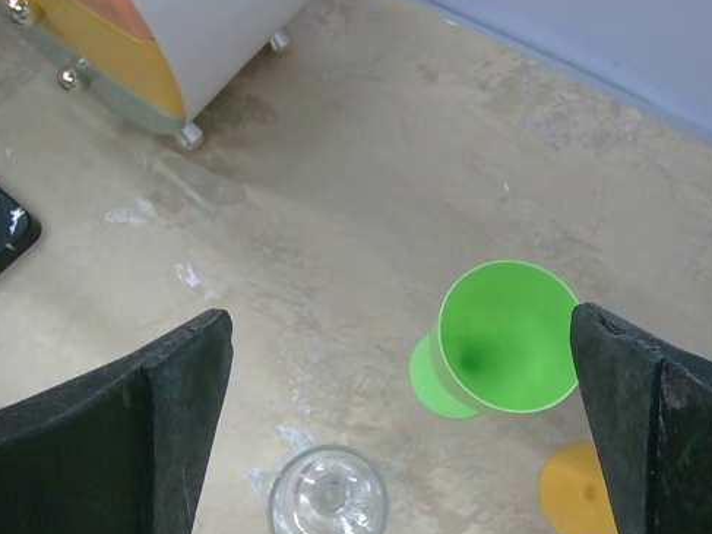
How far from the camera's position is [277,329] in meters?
0.468

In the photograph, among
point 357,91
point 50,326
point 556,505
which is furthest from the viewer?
point 357,91

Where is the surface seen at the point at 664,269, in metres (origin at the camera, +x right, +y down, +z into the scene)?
(0.277, 0.003, 0.493)

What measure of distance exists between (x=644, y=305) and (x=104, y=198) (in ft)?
1.548

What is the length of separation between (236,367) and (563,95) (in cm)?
39.5

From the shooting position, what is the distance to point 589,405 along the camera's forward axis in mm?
132

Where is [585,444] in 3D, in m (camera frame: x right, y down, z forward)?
(0.183, 0.141, 0.447)

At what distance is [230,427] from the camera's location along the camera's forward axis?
0.445 meters

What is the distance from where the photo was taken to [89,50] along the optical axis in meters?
0.404

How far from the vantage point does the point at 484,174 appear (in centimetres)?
51.6

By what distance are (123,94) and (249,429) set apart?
27.0cm

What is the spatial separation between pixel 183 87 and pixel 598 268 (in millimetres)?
365

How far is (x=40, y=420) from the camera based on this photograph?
0.274 feet

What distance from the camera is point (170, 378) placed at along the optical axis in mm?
115

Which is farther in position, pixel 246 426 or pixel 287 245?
pixel 287 245

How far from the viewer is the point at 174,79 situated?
373 mm

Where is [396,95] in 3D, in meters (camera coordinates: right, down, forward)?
(0.039, -0.162, 0.538)

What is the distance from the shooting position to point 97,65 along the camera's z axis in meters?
0.419

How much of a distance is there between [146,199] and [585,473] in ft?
1.381

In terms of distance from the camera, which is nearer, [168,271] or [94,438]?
[94,438]

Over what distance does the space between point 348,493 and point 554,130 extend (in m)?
0.370

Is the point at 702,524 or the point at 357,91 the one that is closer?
the point at 702,524

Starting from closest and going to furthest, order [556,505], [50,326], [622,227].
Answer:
1. [556,505]
2. [50,326]
3. [622,227]
